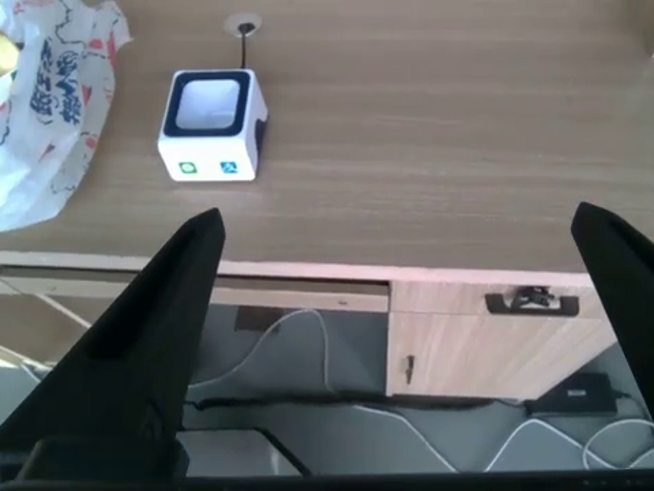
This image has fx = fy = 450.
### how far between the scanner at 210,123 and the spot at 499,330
0.444 m.

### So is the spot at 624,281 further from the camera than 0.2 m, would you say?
Nope.

